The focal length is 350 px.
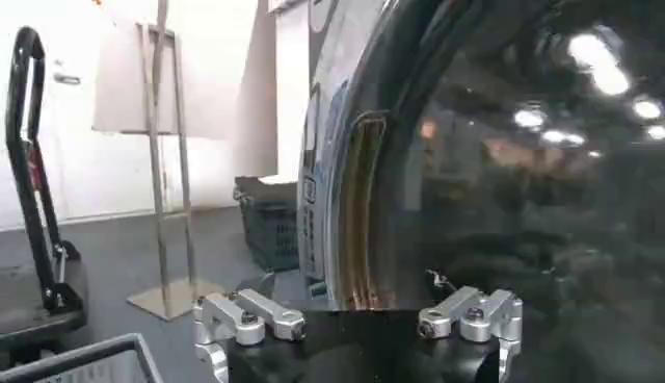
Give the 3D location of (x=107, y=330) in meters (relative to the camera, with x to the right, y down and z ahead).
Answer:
(-0.801, 0.461, 1.190)

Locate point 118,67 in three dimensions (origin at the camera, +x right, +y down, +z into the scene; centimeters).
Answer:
(-76.4, -45.9, 119.6)

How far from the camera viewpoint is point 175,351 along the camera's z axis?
3.494 ft

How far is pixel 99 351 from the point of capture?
26.68 inches

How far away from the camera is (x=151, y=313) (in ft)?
4.29

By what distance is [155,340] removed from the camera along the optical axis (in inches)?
44.15

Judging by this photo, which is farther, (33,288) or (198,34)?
(198,34)

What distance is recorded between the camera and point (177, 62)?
1.39 meters

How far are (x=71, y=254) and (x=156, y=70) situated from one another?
787 mm

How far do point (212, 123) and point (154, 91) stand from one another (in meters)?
0.28

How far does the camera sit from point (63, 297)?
0.88 m

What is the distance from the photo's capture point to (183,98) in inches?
56.81

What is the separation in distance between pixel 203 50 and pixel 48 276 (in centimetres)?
103.3

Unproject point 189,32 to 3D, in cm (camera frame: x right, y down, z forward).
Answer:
(-60.2, -67.6, 139.8)

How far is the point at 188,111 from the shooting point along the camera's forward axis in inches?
58.31

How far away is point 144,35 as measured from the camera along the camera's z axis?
4.058 feet

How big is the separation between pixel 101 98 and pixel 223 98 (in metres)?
0.51

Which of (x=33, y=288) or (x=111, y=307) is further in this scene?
(x=111, y=307)

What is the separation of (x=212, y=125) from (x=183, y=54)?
313 mm

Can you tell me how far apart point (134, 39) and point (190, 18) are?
0.28m
